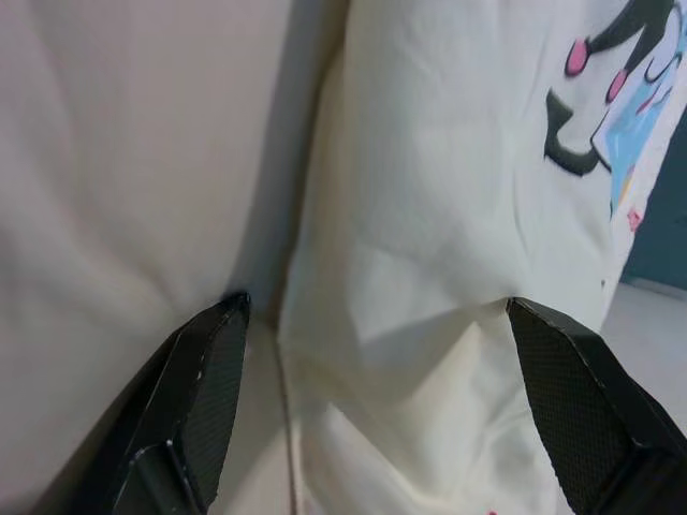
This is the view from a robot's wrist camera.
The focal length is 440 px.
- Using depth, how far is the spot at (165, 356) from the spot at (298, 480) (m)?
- ~0.075 m
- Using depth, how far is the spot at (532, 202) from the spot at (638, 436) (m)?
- ~0.071 m
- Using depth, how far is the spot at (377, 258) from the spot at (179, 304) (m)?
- ~0.041 m
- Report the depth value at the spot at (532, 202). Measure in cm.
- Maybe 12.2 cm.
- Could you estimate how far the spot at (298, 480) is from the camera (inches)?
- It's roughly 5.5 in from the lens.
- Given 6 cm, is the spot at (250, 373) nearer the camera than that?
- No.
